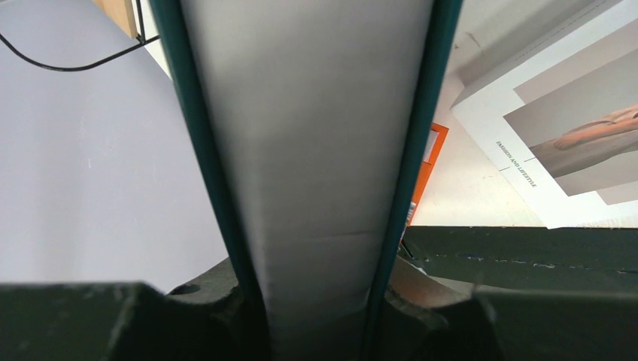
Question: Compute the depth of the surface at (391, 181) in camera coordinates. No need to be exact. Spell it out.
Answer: Seven centimetres.

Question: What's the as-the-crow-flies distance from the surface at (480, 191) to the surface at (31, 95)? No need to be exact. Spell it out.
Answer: Seventy-nine centimetres.

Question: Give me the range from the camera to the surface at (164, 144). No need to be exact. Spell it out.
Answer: Seventy-four centimetres.

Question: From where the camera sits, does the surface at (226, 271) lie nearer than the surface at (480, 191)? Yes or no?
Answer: Yes.

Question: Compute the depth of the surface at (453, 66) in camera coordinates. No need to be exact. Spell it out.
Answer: Thirty-one centimetres.

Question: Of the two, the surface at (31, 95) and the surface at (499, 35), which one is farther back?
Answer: The surface at (31, 95).

